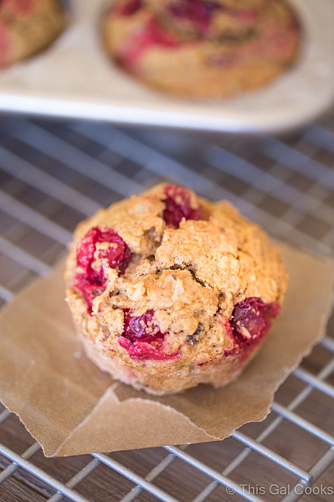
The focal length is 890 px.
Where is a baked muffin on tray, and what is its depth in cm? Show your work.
Position in the image: (172, 289)
Opposite edges: (65, 276), (282, 301)
Size in the image = sqrt((282 - 65)^2 + (301 - 276)^2) = 218 px
True size: about 6.8 cm
Distance = focal length * true size / size in the image = 890 * 6.8 / 218 = 27.8 cm
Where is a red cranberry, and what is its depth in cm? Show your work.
Position in the image: (95, 270)
Opposite edges: (88, 310), (112, 230)
Size in the image = sqrt((112 - 88)^2 + (310 - 230)^2) = 84 px
True size: about 2.6 cm
Distance = focal length * true size / size in the image = 890 * 2.6 / 84 = 27.5 cm
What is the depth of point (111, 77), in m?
0.36
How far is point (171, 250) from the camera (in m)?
0.27
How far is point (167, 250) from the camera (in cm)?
27.4
